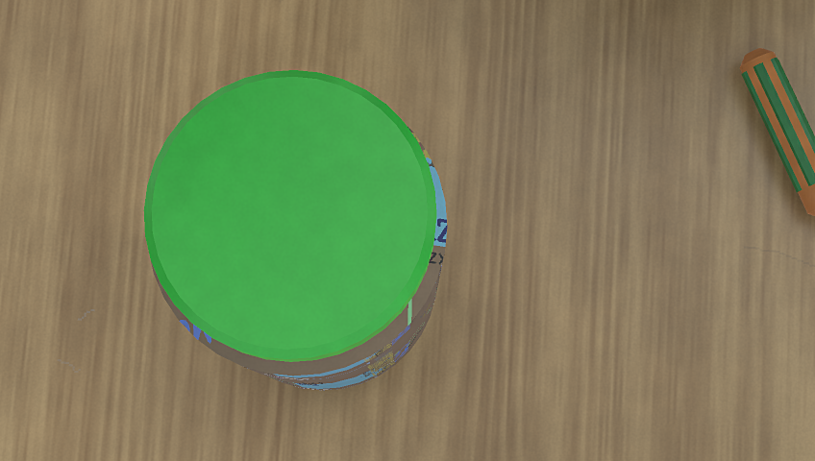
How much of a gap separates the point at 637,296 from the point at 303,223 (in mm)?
161

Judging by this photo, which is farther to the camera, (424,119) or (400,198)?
(424,119)

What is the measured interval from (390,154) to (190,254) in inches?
1.87

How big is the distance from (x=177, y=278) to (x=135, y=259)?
13.7cm

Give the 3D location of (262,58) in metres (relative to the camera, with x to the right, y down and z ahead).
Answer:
(-0.045, -0.054, 0.434)

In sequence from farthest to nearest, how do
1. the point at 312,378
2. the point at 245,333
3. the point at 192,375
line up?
1. the point at 192,375
2. the point at 312,378
3. the point at 245,333

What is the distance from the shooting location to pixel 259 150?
0.296 m

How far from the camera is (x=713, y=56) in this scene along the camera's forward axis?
0.435m

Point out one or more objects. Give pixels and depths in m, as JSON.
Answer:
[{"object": "jar", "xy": [298, 229], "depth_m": 0.294}]

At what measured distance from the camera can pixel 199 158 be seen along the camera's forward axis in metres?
0.296

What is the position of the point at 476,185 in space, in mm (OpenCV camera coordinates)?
(21, -14, 429)

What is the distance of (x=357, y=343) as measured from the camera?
0.968ft

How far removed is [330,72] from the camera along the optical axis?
0.434 metres

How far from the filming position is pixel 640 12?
0.437 metres

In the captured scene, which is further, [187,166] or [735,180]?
[735,180]

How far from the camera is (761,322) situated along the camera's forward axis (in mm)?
422

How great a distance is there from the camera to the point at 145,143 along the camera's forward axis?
1.412 ft
